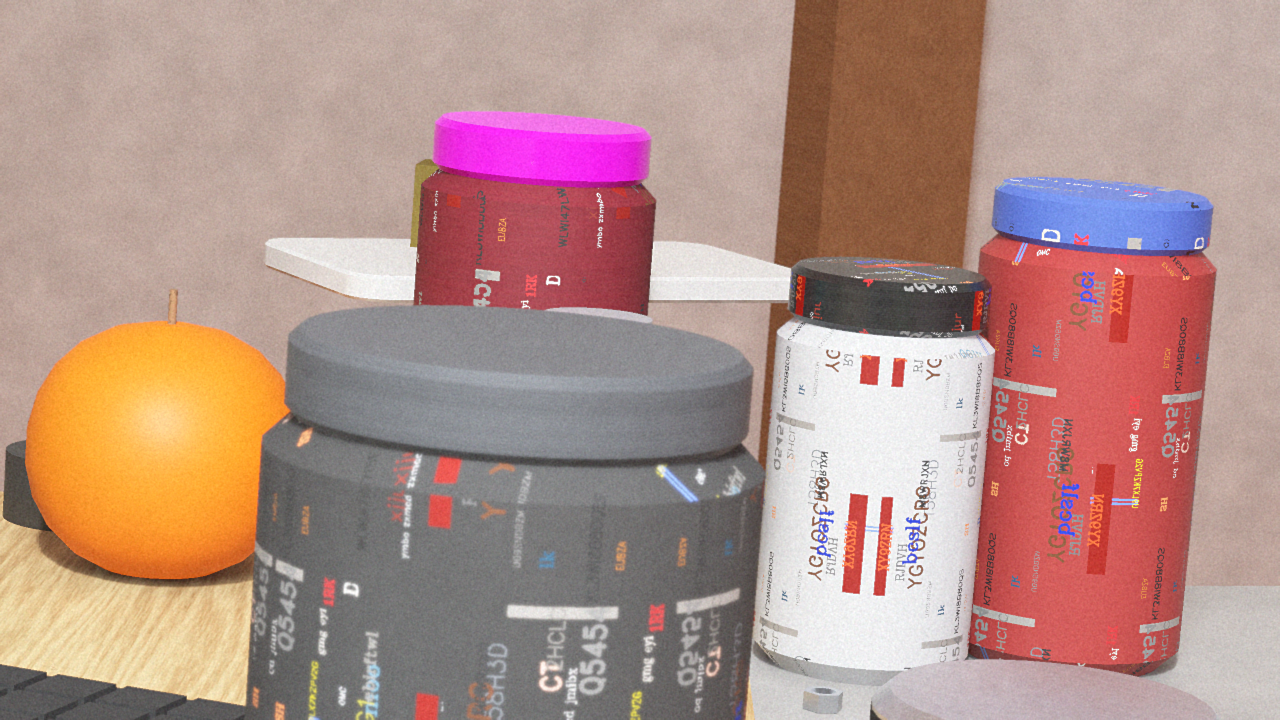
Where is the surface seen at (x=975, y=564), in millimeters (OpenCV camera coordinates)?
(94, 58, 1008)

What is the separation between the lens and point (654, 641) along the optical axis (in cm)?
58.7

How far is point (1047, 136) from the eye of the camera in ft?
11.392

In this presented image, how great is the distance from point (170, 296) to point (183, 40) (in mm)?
2619

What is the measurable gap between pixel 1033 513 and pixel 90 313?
276.5 cm

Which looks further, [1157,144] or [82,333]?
[82,333]

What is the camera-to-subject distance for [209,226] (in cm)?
365.3

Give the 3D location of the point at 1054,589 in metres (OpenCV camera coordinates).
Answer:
(0.117, 0.065, 1.012)

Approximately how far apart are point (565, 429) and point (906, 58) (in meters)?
2.275

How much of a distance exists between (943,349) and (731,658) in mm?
385

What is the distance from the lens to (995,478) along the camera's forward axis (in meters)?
1.019

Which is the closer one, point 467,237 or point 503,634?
point 503,634

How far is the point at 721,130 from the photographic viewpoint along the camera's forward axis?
3.535 meters

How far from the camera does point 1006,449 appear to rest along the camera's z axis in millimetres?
1015

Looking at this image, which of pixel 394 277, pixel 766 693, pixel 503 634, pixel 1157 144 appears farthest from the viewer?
pixel 1157 144

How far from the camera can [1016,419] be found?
3.321ft

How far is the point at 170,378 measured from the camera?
3.365 ft

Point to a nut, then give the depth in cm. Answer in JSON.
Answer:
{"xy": [822, 699], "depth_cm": 95.8}
